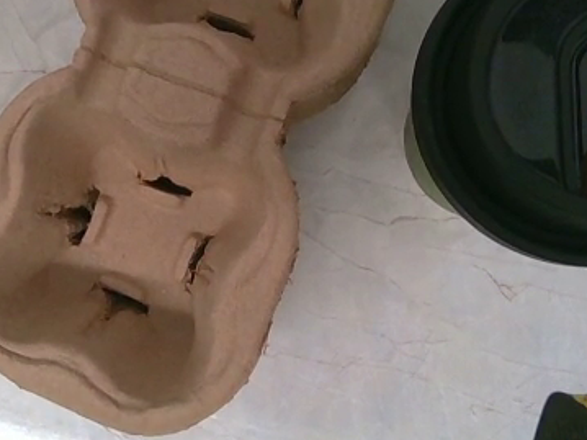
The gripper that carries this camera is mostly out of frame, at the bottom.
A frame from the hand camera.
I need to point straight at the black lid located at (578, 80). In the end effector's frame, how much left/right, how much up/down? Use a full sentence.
It's 8.8 centimeters right and 2.7 centimeters up in the gripper's frame.

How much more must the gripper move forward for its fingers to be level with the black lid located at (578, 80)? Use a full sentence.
The along-axis distance from the fingertips to the black lid located at (578, 80) works out to 8.4 centimeters.

